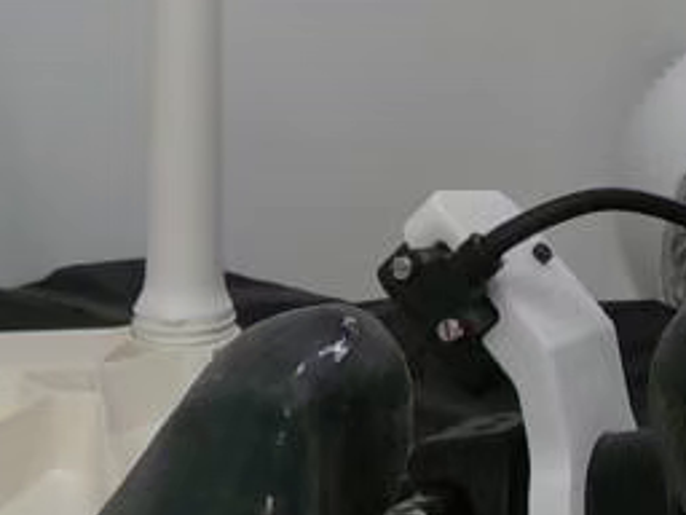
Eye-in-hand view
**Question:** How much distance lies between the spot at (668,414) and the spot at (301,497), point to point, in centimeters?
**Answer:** Approximately 4.3 centimeters

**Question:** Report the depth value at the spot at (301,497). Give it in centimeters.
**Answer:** Approximately 7.0 centimeters

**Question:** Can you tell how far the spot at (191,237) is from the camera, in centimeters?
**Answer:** Approximately 49.6 centimeters

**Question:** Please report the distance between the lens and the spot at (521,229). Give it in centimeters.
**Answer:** Approximately 25.4 centimeters

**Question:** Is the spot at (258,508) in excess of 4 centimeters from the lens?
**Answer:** Yes

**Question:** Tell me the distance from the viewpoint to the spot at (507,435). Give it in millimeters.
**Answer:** Approximately 245 millimeters

